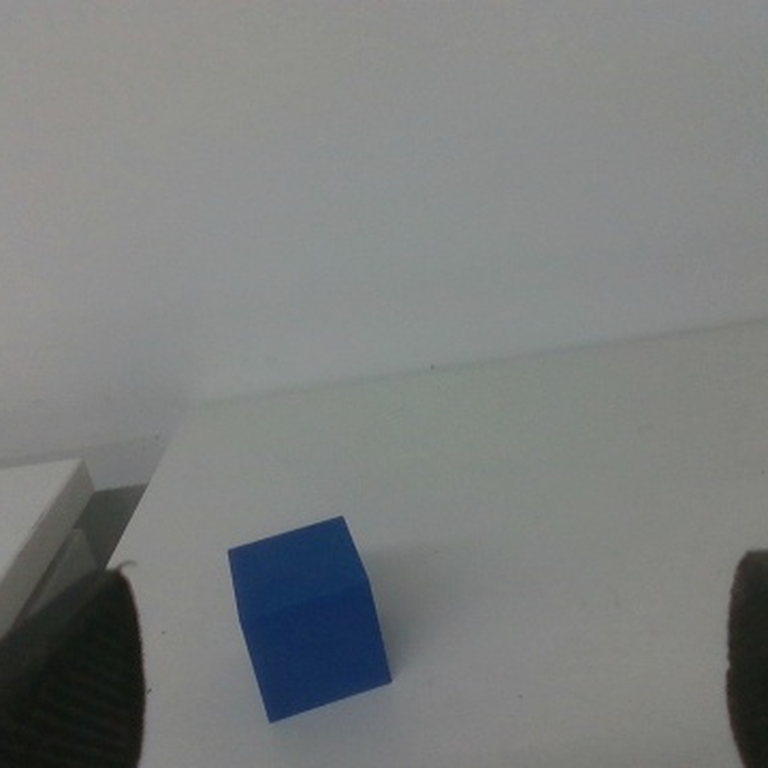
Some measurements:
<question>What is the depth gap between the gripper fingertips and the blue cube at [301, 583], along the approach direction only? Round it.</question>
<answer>The remaining forward travel before the fingers are even with the blue cube at [301, 583] is 0.21 m.</answer>
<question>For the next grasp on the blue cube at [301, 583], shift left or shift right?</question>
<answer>In the photo, the blue cube at [301, 583] is found to the left of the gripper.</answer>
